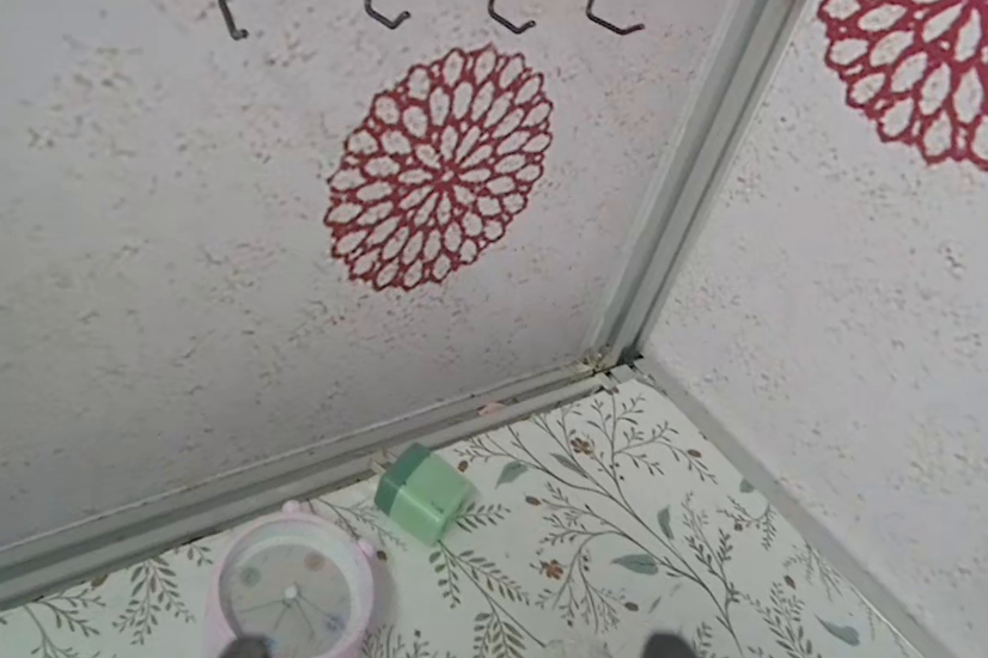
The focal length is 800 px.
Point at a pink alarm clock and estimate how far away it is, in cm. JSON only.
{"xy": [294, 604], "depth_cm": 40.8}
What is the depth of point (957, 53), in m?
0.489
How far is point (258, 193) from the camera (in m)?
0.442
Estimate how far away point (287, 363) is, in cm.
52.8
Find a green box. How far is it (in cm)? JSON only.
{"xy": [424, 493], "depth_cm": 48.5}
